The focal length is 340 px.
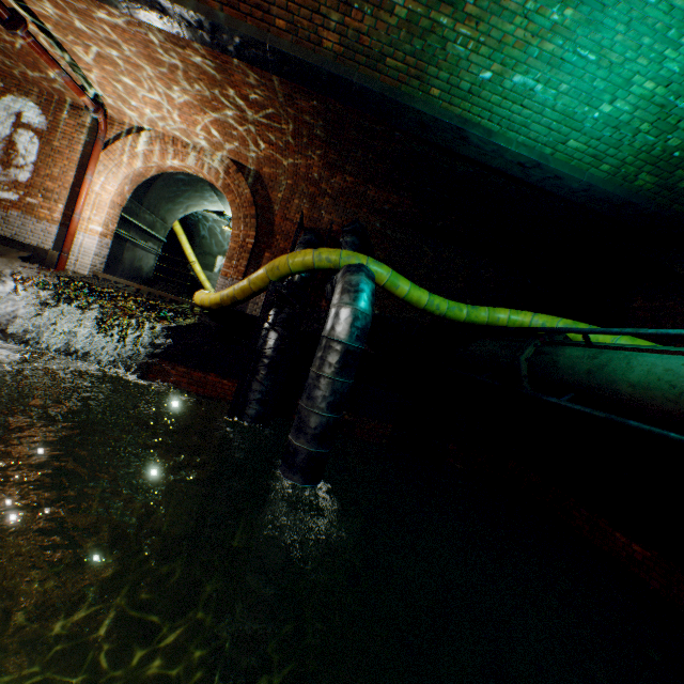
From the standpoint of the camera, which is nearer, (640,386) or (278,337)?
(640,386)

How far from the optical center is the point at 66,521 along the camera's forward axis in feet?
22.7

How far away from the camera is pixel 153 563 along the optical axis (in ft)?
22.5

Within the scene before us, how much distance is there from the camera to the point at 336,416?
4.65 meters

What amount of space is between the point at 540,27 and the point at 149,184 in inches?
444

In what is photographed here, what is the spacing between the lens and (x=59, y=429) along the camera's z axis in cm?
715

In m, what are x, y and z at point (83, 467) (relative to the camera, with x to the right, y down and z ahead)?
(-5.47, 2.66, 7.25)

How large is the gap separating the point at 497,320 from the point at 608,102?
12.1 ft

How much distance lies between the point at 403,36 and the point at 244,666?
838 cm

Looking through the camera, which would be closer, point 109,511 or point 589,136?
point 589,136

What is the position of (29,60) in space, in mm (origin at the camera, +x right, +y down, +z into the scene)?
(-7052, -6353, 7715)

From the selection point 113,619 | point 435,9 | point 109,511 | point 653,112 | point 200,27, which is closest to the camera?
point 435,9

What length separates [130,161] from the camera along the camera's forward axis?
894cm

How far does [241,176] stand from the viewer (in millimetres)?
9156

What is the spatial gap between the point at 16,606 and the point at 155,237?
38.1 feet

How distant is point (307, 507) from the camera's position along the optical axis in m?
4.68

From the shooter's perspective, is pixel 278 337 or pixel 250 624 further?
pixel 278 337

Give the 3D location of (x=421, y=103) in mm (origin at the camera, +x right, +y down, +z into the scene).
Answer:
(1137, -3410, 4883)

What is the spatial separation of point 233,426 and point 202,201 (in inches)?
432

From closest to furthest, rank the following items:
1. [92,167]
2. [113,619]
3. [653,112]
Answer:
[653,112], [113,619], [92,167]

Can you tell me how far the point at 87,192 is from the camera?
338 inches

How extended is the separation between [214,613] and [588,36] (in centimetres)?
1015

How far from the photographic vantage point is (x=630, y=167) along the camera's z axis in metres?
5.00
